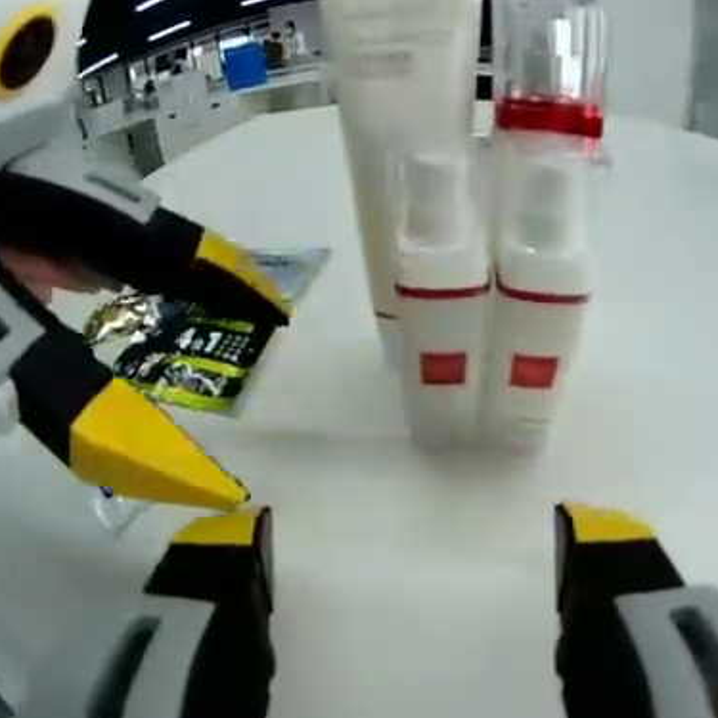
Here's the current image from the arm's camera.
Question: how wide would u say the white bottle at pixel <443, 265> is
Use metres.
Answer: 0.025 m

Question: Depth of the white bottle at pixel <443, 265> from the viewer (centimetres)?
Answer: 10.6 cm

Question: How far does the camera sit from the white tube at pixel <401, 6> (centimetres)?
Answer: 10.1 cm

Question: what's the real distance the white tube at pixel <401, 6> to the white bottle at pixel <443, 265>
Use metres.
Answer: 0.091 m

